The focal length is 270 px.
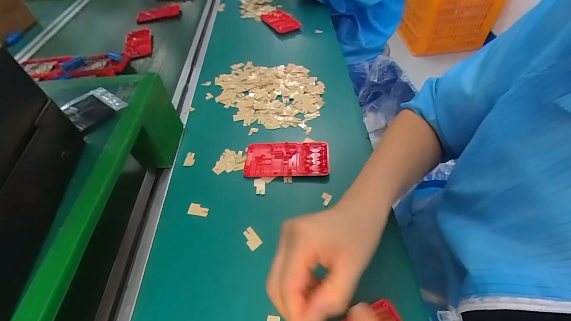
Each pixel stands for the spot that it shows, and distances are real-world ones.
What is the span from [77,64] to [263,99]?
0.448 m

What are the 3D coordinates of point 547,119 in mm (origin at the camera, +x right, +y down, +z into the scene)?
(198, -31, 206)

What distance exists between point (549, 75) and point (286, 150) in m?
0.288

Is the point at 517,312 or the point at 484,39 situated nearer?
the point at 517,312

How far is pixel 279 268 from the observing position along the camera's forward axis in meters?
0.195

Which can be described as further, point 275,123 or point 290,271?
point 275,123

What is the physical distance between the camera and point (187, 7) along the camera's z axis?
2.882ft

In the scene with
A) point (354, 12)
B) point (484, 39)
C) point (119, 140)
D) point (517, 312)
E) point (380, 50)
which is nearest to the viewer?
point (517, 312)

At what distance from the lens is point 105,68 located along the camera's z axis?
58.0 cm

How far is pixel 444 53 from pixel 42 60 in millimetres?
1817

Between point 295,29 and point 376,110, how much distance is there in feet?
1.063

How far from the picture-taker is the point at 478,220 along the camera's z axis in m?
0.244

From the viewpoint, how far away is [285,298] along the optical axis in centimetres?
18.9

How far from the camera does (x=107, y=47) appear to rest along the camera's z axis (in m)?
1.123

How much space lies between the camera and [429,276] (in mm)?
333

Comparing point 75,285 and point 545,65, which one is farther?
point 75,285

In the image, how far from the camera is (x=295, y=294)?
7.37 inches

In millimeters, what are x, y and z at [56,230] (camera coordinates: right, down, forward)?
(-202, 62, 240)

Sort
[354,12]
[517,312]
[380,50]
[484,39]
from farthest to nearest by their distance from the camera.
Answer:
[484,39] → [380,50] → [354,12] → [517,312]

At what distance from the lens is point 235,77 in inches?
21.69

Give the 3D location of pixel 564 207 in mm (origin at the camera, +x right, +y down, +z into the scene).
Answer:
(191, 32, 187)

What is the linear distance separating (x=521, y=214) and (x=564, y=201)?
1.12 inches

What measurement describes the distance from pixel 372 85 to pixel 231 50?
0.462 meters
